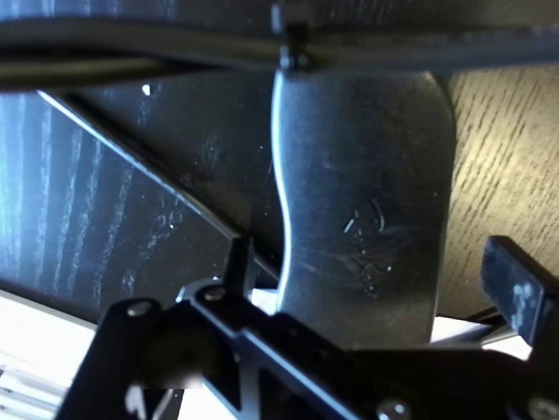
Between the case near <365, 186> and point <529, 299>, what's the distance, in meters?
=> It's about 0.066 m.
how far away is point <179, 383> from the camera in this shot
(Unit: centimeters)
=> Around 11.7 cm.
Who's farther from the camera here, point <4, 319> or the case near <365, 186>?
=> Farther: point <4, 319>
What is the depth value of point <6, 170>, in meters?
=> The camera is 0.222 m from point <6, 170>.
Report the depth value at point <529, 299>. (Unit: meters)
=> 0.128 m.
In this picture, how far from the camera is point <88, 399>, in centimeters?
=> Roughly 8.1 cm.
